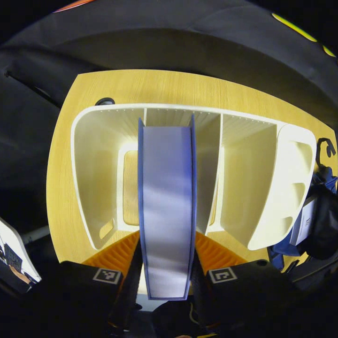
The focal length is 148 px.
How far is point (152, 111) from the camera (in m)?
0.144
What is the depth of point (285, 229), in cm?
17.7
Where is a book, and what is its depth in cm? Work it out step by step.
Location: (167, 207)
Edges: (138, 208), (196, 208)
Size in the image = 196 - 138 = 58 px
Physical size: about 3.9 cm
Depth = focal length * physical size / size in the image = 148 * 3.9 / 58 = 10.0 cm
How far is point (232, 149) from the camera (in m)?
0.267
